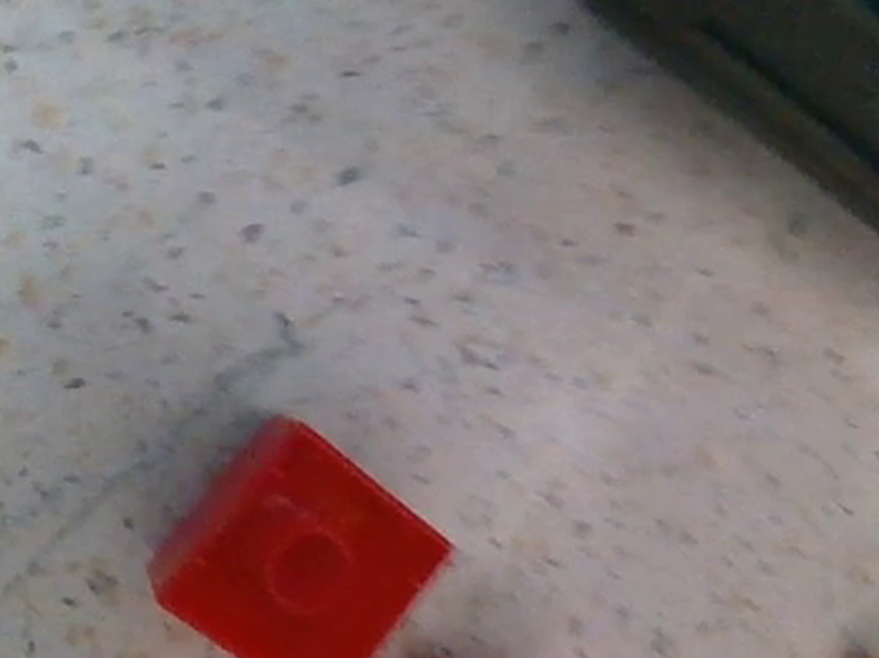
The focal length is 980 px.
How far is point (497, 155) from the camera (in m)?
0.17
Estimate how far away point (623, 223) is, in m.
0.19
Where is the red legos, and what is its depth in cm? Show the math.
Pixel: (298, 560)
Endpoints: (207, 494), (390, 633)
Size in the image = √((390 - 207)² + (633 - 494)²) = 230 px
Real size ≈ 3.4 cm
Depth = focal length × real size / size in the image = 980 × 3.4 / 230 = 14.5 cm
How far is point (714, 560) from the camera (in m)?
0.20
